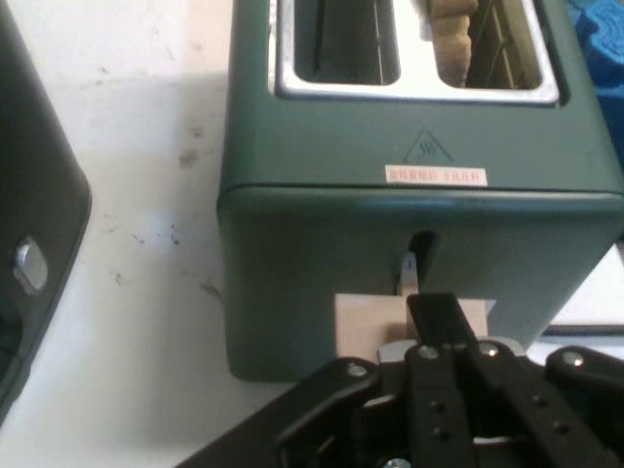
pixel <425, 442> depth (from camera): 10.6 cm
pixel <444, 323> camera distance: 15.9 cm
pixel <186, 352> depth estimate: 32.7 cm
pixel <214, 49> z-depth: 44.4 cm
distance camera to pixel <13, 106>: 27.0 cm
pixel <525, 97> to pixel <374, 381> depth separation: 8.4 cm
